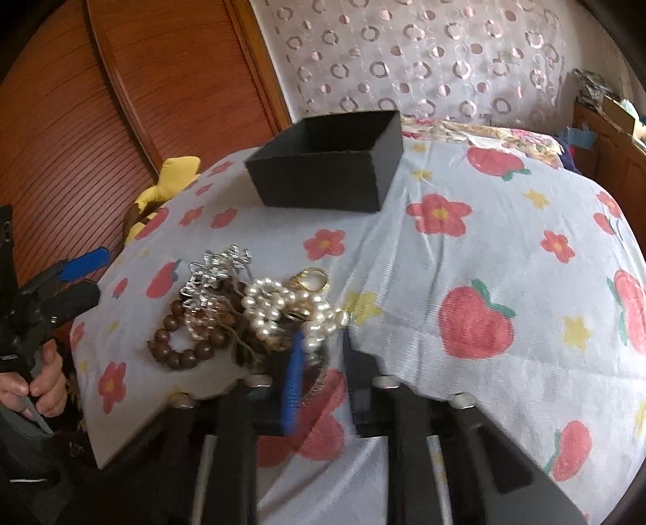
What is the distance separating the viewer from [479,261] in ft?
0.475

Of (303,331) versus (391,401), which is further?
(303,331)

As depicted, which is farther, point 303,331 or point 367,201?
point 367,201

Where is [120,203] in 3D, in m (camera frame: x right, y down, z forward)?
(-0.699, -0.240, 0.631)

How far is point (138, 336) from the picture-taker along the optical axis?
0.181 m

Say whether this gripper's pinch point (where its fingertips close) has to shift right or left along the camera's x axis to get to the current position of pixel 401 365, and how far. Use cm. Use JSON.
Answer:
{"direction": "right", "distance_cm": 4.0}

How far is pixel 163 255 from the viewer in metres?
0.259

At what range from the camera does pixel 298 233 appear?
0.692ft

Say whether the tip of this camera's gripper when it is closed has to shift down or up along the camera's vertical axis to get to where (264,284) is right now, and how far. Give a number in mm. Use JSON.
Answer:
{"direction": "up", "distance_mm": 29}

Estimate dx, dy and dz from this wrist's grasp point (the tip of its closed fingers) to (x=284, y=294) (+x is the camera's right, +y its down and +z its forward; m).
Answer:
(-0.023, -0.023, 0.016)

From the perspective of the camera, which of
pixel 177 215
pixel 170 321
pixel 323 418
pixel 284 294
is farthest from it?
pixel 177 215

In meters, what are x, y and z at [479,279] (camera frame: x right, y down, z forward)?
(0.101, 0.004, 0.137)

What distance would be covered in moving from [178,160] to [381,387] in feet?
2.434

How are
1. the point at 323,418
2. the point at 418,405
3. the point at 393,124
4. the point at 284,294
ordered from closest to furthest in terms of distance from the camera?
the point at 418,405, the point at 323,418, the point at 284,294, the point at 393,124

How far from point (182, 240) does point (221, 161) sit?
0.870 ft

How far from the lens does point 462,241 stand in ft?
0.525

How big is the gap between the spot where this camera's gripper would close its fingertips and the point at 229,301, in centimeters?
7.1

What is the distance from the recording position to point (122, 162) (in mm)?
592

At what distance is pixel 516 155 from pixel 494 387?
0.950 feet

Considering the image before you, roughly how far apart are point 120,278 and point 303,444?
0.322 meters

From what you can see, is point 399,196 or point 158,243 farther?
point 158,243

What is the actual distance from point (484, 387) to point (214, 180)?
43.6 centimetres

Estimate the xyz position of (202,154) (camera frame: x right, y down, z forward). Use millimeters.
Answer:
(-495, -488, 867)

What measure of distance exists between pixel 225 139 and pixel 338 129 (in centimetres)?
92.2

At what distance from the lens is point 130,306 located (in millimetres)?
215

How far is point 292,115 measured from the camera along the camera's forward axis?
2.023 meters

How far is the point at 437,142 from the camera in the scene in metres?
0.270
